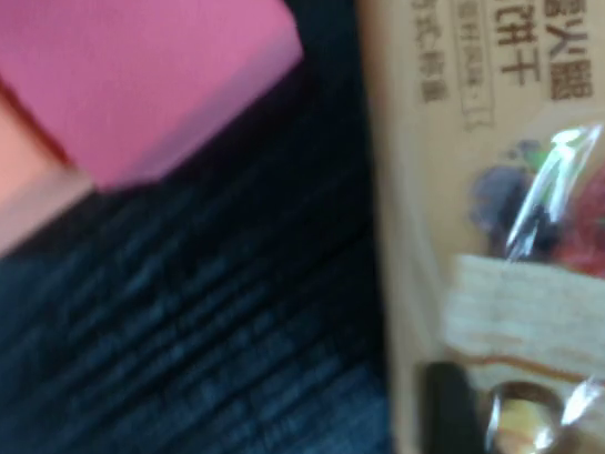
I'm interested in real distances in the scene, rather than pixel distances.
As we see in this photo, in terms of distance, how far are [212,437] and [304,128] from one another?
2.66 inches

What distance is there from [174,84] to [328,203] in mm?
44

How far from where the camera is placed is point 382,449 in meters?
0.136

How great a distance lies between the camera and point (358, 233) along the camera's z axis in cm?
13.2

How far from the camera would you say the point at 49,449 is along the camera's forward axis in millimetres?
145

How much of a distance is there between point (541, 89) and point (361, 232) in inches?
1.66

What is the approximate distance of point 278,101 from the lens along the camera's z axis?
0.429 ft

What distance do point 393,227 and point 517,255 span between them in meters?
0.022

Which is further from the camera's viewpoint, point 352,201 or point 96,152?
point 352,201

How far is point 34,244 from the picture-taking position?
0.452ft

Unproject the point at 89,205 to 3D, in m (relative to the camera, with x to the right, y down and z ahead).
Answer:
(-0.043, -0.004, 0.136)

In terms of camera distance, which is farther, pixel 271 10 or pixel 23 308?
pixel 23 308

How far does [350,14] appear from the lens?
0.420ft

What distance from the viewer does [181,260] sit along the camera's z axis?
13.6 centimetres

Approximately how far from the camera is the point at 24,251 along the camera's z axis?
5.42 inches

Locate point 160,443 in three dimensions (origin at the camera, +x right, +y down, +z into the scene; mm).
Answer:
(-30, 46, 143)

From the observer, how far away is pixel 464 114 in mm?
112

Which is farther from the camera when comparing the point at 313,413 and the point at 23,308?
the point at 23,308

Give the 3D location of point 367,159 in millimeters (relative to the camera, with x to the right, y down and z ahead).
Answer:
(13, -13, 130)

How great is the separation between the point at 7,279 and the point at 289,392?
62 mm
